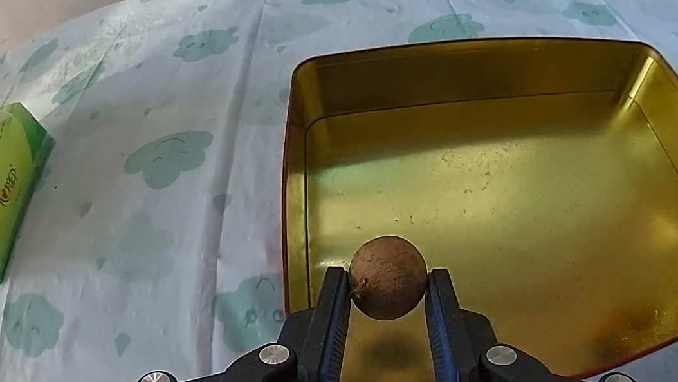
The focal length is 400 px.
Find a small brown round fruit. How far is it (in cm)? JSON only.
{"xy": [387, 276], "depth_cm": 11.0}
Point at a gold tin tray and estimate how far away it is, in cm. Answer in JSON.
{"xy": [513, 75], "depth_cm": 23.0}
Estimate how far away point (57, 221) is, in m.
0.21
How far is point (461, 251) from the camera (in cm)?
19.2
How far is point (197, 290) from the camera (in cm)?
18.4
